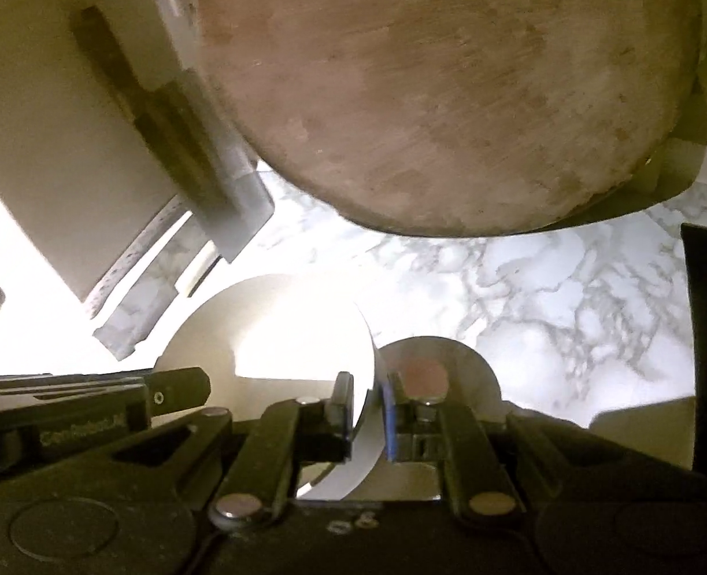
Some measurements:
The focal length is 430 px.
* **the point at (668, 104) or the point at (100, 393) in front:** The point at (100, 393).
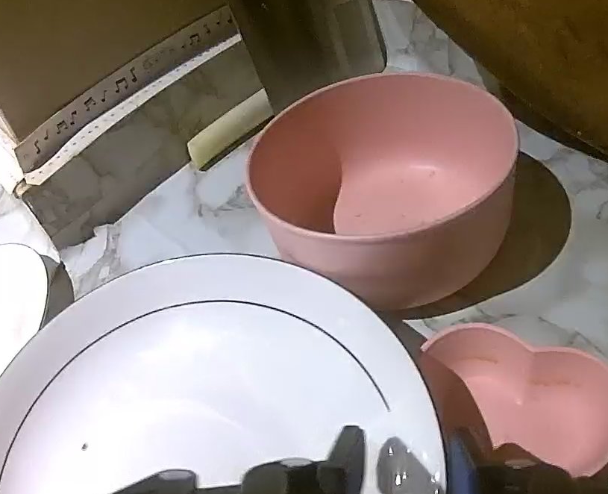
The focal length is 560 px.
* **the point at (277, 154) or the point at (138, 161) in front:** The point at (277, 154).
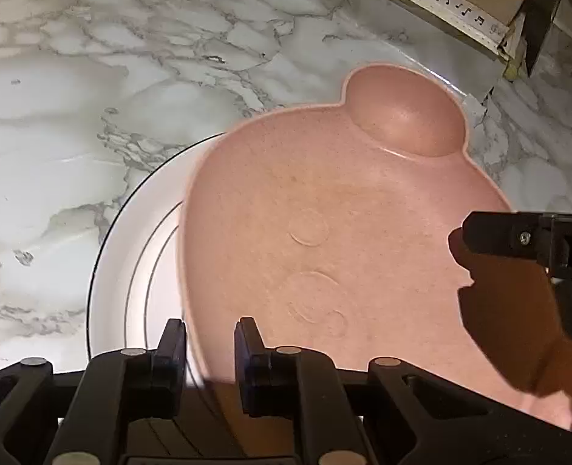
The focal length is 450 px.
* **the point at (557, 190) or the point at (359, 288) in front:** The point at (359, 288).
